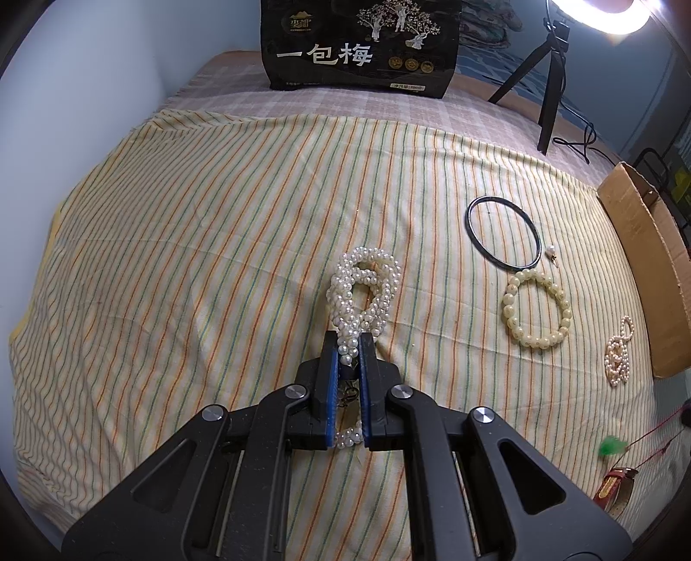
The spot at pixel (x=312, y=471) appears at a camera distance of 10.0 cm.
The scene depth at the tiny pearl earring @ (x=552, y=251) is 16.4 cm.
The scene depth at the striped cloth @ (x=216, y=259) is 14.7 cm.
The distance from the camera to the black bag @ (x=360, y=46) is 22.6 cm.
Between the spot at pixel (x=231, y=300) and the spot at pixel (x=217, y=409), the one lying at greater depth is the spot at pixel (x=231, y=300).
Relative to the camera, the spot at pixel (x=313, y=438) sits at a depth of 6.3 cm.
Of the spot at pixel (x=294, y=429) and the spot at pixel (x=268, y=104), the camera is farther from the spot at pixel (x=268, y=104).
